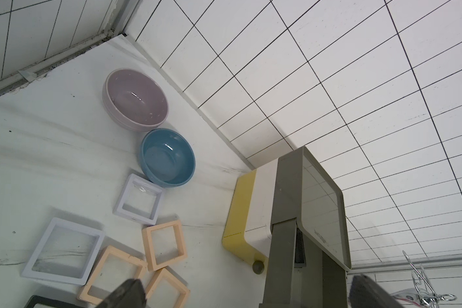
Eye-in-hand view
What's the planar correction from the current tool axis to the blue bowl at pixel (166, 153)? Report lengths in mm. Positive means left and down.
+161, +115
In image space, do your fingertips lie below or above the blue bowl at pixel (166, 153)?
below
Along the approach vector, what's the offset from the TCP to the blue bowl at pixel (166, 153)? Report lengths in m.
0.375
